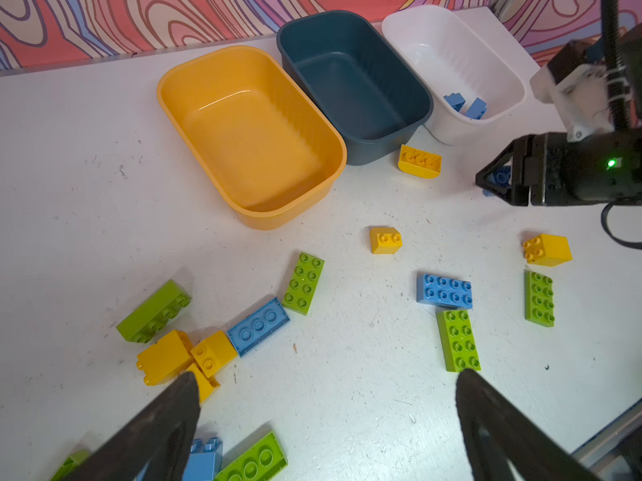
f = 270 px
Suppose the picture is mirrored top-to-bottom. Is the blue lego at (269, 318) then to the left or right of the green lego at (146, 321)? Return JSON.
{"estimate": "right"}
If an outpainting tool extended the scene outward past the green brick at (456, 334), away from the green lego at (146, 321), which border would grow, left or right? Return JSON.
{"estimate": "right"}
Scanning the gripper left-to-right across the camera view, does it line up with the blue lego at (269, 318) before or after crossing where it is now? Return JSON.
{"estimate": "before"}
